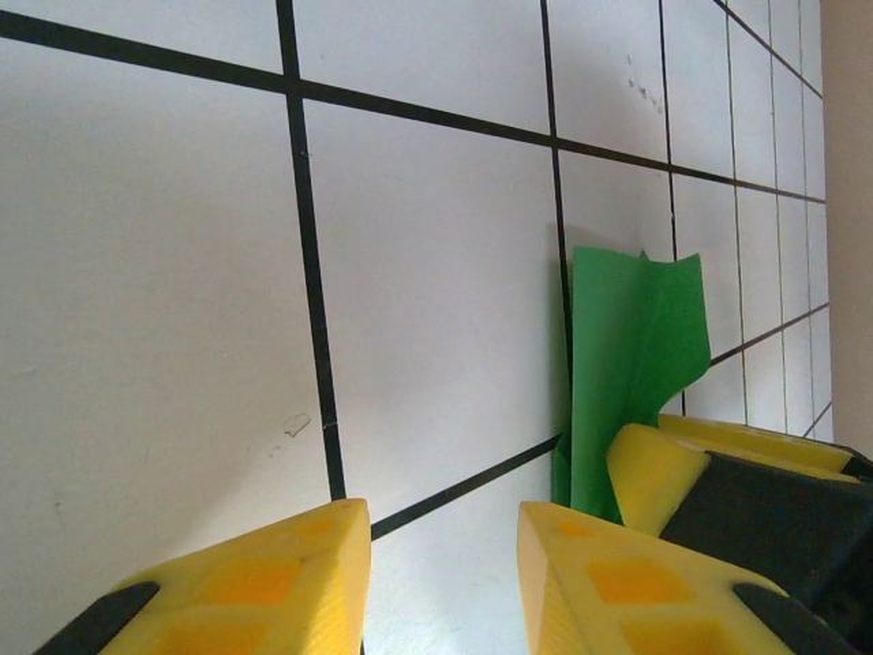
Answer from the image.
the green sheet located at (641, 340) L/R of the fingertips: Right
fingers to the green sheet forward along the gripper's axis: 12.2 cm
